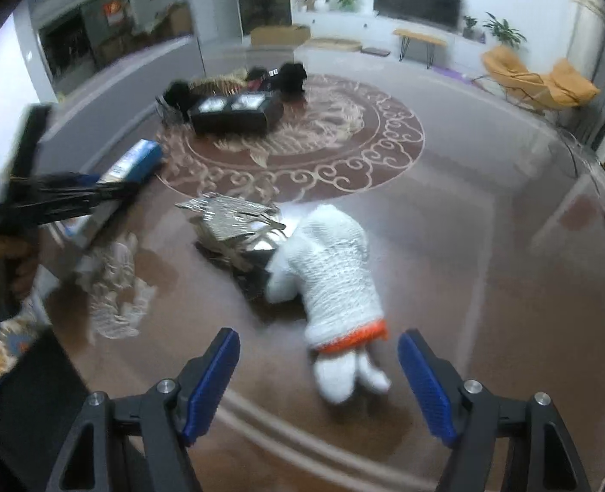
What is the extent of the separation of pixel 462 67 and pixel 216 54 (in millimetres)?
2218

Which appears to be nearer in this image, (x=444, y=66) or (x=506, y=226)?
(x=506, y=226)

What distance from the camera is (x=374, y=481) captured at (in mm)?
99

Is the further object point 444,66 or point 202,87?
point 444,66

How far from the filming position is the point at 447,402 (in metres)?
0.06

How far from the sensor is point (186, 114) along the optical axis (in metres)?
0.31

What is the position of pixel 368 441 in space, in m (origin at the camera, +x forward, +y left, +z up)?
(0.114, -0.034, -0.106)

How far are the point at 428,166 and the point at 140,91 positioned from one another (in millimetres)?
476

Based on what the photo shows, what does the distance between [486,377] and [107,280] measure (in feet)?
0.97

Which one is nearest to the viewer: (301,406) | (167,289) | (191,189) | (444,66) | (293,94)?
(301,406)

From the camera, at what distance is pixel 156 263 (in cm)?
19.0

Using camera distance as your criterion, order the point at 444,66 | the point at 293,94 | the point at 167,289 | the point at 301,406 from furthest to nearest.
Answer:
1. the point at 444,66
2. the point at 293,94
3. the point at 167,289
4. the point at 301,406

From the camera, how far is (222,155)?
0.26 m

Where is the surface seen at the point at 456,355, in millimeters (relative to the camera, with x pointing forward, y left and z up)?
(136, -95, -67)

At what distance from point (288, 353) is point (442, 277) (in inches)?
4.55

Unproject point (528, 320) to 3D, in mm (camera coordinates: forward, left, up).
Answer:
(140, -168, -52)

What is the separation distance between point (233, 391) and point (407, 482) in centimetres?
11.6

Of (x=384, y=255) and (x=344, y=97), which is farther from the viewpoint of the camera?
(x=344, y=97)

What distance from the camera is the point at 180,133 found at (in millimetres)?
305

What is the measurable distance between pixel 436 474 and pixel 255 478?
0.341 ft

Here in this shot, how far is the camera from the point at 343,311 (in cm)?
12.4

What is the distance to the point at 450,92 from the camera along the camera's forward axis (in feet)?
1.19

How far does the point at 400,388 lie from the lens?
0.13 meters
